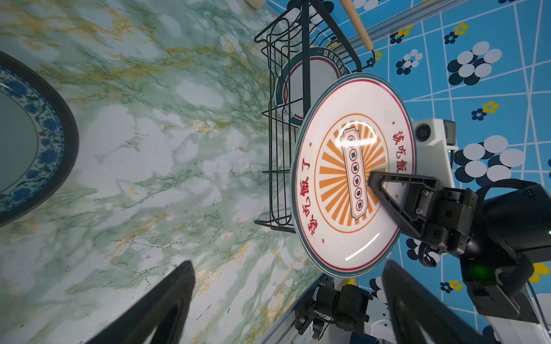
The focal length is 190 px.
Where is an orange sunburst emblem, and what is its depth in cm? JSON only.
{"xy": [343, 184], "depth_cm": 18.4}
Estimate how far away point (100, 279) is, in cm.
22.2
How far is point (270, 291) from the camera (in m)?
0.43
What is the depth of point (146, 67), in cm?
27.6
